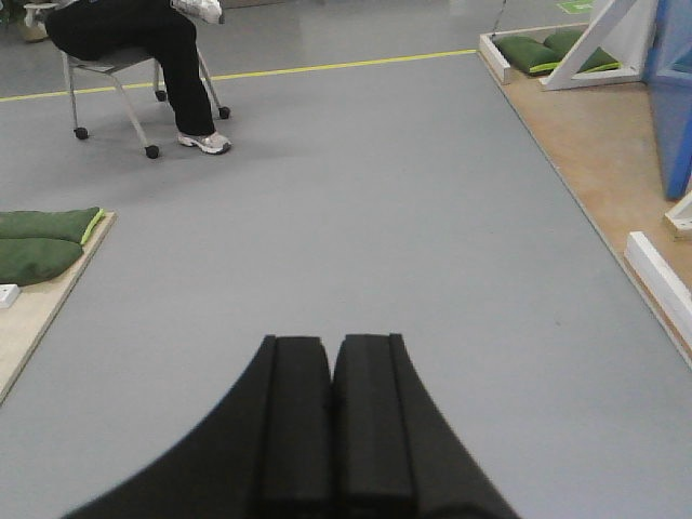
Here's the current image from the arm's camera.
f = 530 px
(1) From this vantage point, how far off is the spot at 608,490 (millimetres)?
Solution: Roughly 974 mm.
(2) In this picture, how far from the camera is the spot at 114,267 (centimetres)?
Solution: Roughly 171.6 cm.
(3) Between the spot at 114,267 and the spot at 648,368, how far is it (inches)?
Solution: Roughly 58.9 in.
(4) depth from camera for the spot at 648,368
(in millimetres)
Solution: Roughly 1176 mm.
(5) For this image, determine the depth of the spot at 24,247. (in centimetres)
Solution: Roughly 170.3 cm.
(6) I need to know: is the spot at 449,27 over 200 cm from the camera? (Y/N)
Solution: Y.
